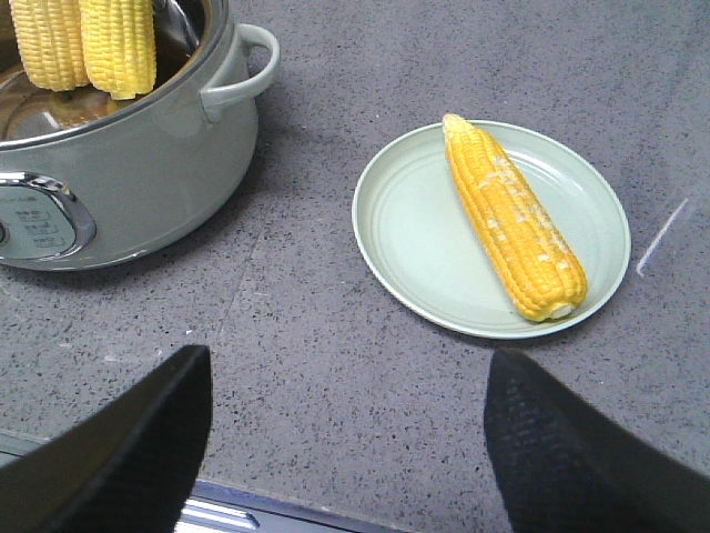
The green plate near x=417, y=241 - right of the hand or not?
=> yes
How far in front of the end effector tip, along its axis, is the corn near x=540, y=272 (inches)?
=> roughly 8.3 in
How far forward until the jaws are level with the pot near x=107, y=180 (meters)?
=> roughly 0.210 m
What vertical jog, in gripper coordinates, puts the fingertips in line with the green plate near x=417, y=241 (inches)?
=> down: 2.7 in
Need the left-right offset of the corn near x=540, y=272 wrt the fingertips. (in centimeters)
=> right: 11.7 cm
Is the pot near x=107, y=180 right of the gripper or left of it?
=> left
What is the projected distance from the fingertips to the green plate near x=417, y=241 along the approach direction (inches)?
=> roughly 11.0 in
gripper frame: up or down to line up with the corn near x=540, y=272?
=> down
